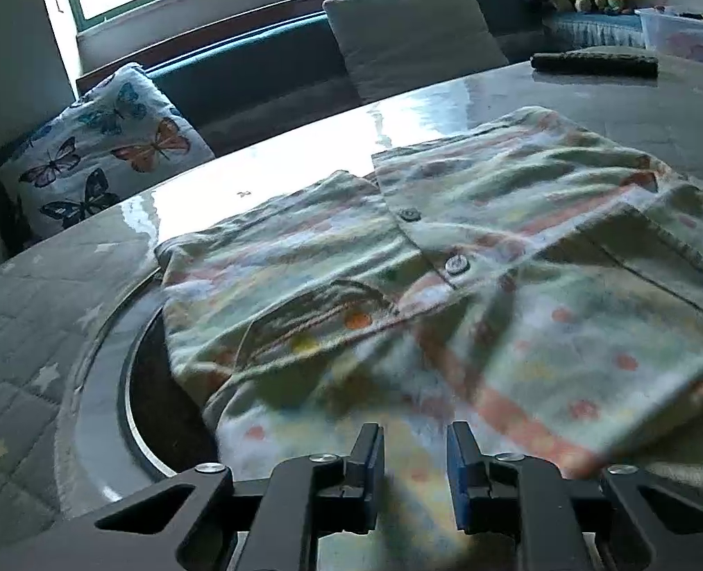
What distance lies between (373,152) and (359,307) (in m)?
0.233

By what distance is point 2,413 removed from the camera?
0.269 metres

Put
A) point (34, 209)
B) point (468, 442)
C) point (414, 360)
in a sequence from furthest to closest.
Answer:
point (34, 209) → point (414, 360) → point (468, 442)

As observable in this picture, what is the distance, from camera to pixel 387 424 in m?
0.180

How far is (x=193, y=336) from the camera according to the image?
277 millimetres

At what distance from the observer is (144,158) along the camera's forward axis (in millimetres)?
1454

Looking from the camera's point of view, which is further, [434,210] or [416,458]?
[434,210]

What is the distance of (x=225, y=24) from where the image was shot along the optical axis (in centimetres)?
199.4

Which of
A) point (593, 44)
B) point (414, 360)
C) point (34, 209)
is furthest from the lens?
point (593, 44)

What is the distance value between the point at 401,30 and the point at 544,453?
1.855 m

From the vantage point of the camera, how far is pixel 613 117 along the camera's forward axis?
0.412 m

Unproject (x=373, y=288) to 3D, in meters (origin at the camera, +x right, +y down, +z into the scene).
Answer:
(0.011, 0.002, 0.267)

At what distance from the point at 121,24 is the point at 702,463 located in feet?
8.587

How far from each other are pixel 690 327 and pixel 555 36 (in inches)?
84.07

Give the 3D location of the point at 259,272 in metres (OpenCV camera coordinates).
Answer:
(-0.058, -0.008, 0.322)

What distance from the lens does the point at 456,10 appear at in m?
1.732

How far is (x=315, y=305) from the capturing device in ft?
0.868

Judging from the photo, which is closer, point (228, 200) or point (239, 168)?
point (228, 200)

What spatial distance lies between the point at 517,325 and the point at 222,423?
12.8 cm

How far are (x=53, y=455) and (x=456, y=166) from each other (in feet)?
1.067

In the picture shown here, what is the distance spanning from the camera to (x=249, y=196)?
434 mm

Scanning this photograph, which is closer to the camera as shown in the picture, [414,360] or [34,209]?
[414,360]

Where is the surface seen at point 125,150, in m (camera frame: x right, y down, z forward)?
(-0.701, -0.413, 1.441)
